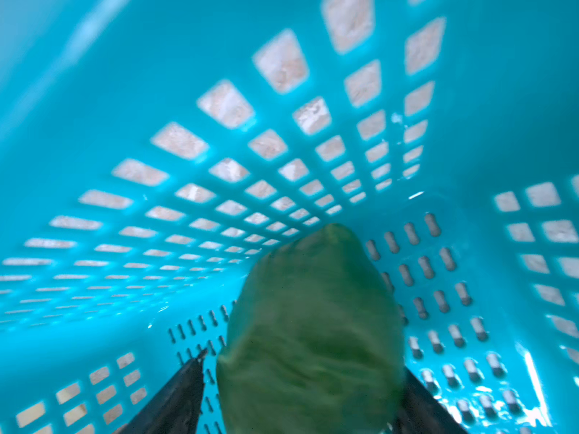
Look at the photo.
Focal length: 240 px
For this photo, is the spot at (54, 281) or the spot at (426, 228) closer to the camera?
spot at (54, 281)
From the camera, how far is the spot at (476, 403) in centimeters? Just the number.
10.0
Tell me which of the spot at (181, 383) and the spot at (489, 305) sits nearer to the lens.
spot at (181, 383)
